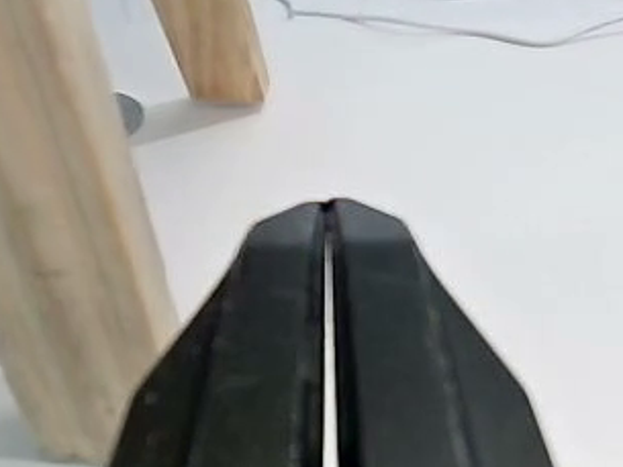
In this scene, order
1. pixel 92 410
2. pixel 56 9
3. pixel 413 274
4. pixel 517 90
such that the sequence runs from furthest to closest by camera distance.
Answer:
pixel 517 90, pixel 92 410, pixel 56 9, pixel 413 274

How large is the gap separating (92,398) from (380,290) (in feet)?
0.312

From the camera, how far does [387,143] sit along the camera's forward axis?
271 millimetres

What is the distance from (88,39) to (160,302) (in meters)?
0.059

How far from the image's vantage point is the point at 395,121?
286mm

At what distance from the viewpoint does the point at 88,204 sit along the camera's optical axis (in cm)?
11.7

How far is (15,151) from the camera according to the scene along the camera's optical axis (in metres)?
0.110

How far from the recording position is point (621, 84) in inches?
12.21

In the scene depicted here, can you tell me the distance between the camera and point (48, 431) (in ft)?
0.486

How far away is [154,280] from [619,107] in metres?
0.249

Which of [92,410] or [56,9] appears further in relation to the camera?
[92,410]

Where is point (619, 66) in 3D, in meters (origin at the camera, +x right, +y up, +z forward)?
(0.164, 0.090, 0.329)

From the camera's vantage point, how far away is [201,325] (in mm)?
72

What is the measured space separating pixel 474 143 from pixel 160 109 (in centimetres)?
15.1

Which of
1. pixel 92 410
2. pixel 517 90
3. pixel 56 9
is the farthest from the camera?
pixel 517 90

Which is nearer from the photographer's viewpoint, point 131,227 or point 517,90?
point 131,227

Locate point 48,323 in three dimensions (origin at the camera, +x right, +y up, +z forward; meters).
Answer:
(-0.055, -0.019, 0.131)

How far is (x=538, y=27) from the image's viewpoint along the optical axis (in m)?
0.379

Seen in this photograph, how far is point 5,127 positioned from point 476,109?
232mm

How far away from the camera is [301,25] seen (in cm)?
39.4

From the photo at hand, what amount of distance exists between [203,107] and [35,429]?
0.188 meters

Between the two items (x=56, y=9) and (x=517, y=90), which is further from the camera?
(x=517, y=90)

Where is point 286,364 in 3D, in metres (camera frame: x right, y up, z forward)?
(-0.003, -0.014, 0.066)
